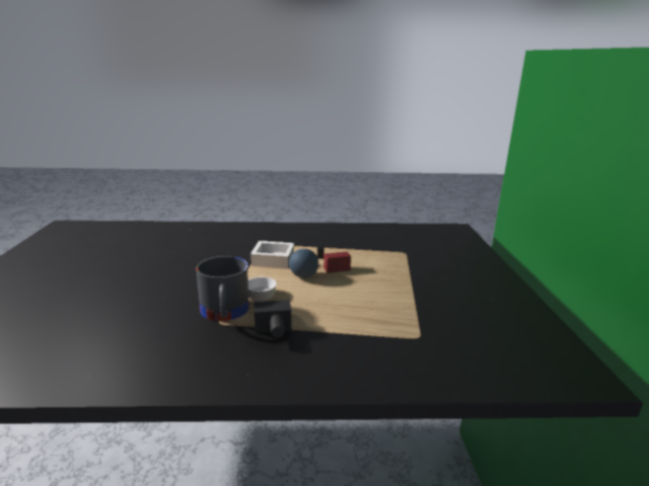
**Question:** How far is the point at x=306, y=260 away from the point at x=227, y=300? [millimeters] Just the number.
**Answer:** 213

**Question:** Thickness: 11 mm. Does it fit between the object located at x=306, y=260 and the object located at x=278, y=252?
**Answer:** Yes

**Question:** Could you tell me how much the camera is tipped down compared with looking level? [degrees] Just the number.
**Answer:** 22

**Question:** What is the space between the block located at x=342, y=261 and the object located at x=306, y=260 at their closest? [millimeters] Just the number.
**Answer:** 22

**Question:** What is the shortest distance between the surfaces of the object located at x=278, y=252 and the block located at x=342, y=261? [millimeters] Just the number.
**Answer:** 81

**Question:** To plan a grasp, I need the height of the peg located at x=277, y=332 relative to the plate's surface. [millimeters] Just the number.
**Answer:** 42

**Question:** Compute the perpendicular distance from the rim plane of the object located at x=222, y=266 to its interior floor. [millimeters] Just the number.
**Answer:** 85

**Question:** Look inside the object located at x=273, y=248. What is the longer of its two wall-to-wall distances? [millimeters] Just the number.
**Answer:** 71

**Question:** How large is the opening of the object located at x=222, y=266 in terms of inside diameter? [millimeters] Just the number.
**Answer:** 89

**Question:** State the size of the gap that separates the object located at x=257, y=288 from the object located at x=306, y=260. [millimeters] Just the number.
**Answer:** 58

